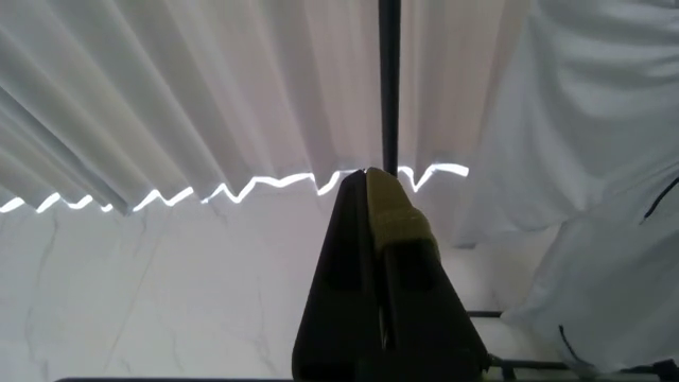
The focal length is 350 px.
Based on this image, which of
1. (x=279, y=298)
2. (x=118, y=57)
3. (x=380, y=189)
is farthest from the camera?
(x=279, y=298)

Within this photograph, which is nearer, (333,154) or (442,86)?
(442,86)

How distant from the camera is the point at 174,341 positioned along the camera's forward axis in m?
1.19

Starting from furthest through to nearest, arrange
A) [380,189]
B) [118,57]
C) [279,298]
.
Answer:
[279,298]
[118,57]
[380,189]

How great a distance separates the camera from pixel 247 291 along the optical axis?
1267 mm

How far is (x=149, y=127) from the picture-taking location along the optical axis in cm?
122.8

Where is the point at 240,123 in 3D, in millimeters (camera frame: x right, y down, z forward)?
(-364, -254, 1292)

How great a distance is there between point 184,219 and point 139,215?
224 mm

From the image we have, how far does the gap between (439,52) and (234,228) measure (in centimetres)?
101.0

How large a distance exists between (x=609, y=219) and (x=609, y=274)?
0.13 m

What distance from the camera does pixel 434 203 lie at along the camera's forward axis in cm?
139.8

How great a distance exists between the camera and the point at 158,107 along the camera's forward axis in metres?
1.20

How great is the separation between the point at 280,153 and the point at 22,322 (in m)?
1.18

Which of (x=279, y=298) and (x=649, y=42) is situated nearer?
(x=649, y=42)

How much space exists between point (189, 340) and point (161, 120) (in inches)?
30.60

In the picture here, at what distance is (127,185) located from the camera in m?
1.52

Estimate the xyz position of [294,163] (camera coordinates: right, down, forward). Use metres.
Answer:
(-0.185, -0.118, 1.471)

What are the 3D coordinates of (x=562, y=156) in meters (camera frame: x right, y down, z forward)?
(0.348, -0.055, 0.535)

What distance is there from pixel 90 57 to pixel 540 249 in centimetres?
157.8

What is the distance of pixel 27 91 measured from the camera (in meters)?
1.11

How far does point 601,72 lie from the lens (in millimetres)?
421

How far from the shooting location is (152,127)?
1231mm
